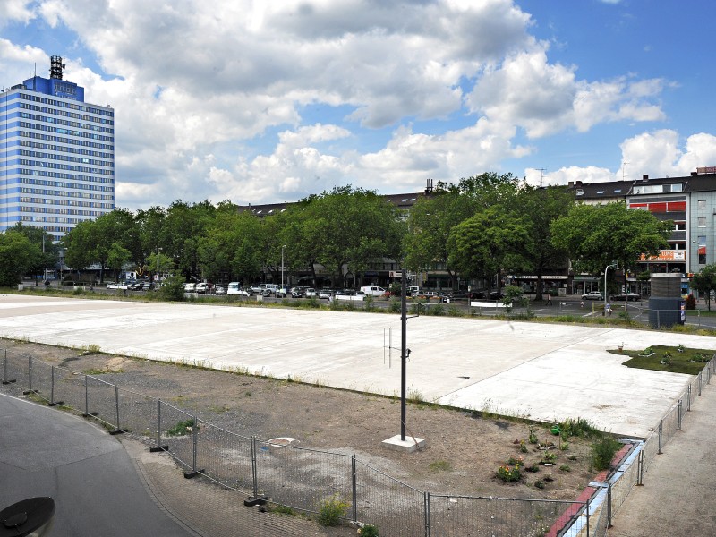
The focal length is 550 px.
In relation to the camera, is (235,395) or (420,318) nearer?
(235,395)

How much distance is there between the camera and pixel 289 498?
38.1ft

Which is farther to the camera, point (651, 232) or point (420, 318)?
point (651, 232)

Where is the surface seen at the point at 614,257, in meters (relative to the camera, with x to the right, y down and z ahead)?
(30.44, -1.33, 65.69)

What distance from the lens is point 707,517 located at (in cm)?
1049

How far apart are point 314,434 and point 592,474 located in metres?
7.44

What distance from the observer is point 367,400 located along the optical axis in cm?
2023

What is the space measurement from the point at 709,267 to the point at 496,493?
6567cm

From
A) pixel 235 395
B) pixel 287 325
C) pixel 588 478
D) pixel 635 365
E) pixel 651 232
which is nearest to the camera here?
pixel 588 478

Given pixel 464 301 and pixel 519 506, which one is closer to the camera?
pixel 519 506

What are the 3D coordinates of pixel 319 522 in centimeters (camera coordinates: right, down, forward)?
(-74, 484, 1056)

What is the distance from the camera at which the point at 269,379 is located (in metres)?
23.9

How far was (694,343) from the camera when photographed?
34562 millimetres

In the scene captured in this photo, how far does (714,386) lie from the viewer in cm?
2206

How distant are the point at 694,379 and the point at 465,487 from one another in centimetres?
1539

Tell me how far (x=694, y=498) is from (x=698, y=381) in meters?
11.4

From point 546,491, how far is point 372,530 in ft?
14.7

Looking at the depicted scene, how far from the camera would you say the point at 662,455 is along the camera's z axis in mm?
13938

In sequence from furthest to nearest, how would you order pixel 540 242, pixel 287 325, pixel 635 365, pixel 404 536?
pixel 540 242, pixel 287 325, pixel 635 365, pixel 404 536

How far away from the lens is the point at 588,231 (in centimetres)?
6656

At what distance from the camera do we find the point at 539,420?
1739 centimetres

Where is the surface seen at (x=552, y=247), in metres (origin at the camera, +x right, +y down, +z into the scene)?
(26.47, -2.86, 75.25)

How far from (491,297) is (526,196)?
1492 centimetres
